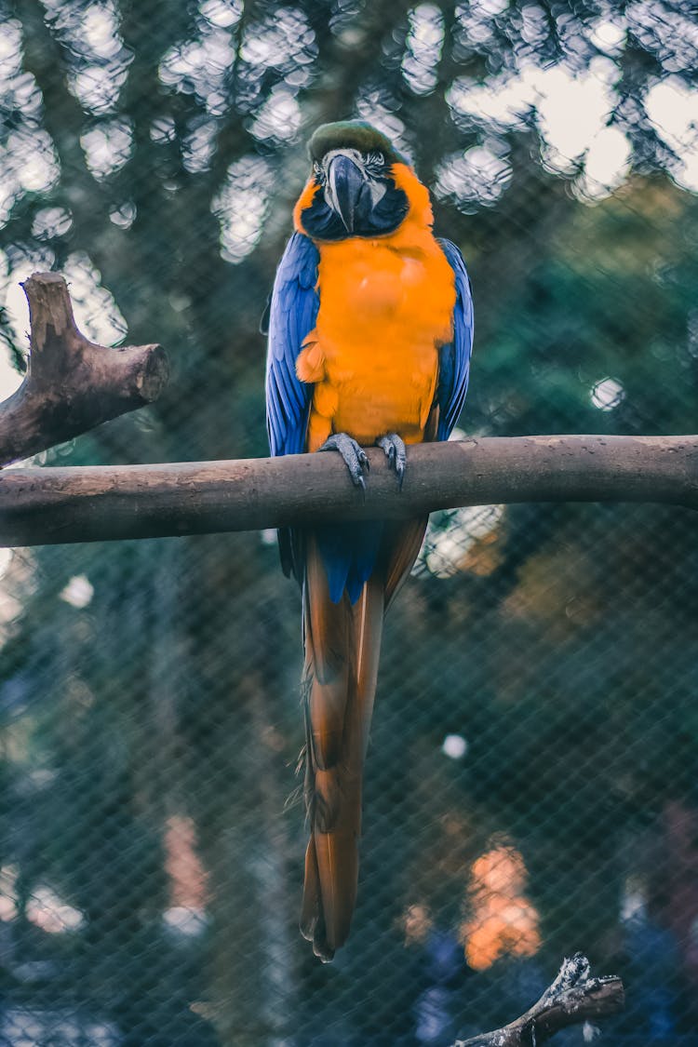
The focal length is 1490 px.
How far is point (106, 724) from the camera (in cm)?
198.5
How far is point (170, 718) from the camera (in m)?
2.000
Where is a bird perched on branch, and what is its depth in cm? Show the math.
Location: (342, 403)
Endpoints: (324, 956), (373, 133)
Span in the image = sqrt((373 - 324)**2 + (956 - 133)**2) = 824 px
Actual span ~ 82.0 cm
Depth = focal length * actual span / span in the image = 1490 * 82.0 / 824 = 148.3 cm
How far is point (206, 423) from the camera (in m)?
2.044
